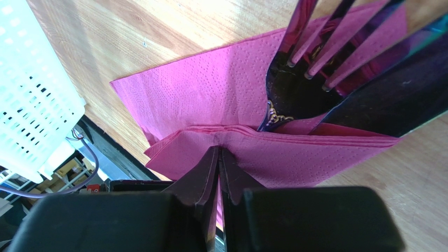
<question>How far do the fingertips need to slide left or right to match up with the napkin located at x=210, y=100?</question>
<answer>left: 5 mm</answer>
<question>Which way is the dark purple fork located at x=310, y=57, left or right of the gripper jaws?</question>
<answer>right</answer>
<question>How far must I push the gripper forward so the fingertips line up with the napkin located at x=210, y=100?</question>
<answer>6 mm</answer>
